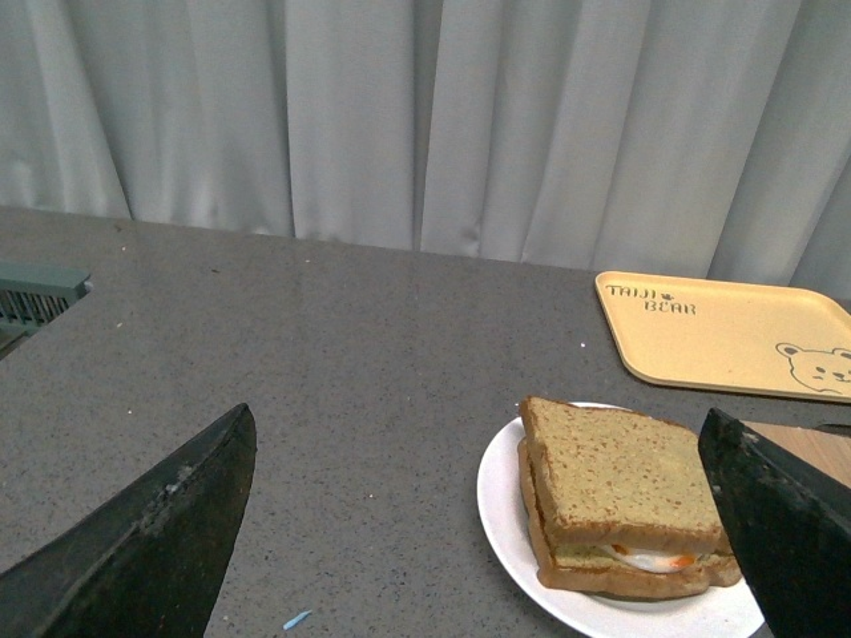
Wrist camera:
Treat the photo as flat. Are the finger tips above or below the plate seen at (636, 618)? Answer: above
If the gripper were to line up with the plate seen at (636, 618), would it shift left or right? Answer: right
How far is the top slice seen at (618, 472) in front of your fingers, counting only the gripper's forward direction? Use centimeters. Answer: 16.6
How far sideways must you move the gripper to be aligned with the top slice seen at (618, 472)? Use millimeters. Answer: 114 to the right
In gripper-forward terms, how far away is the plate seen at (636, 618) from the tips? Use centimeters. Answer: 10.3
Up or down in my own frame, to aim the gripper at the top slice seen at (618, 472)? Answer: down
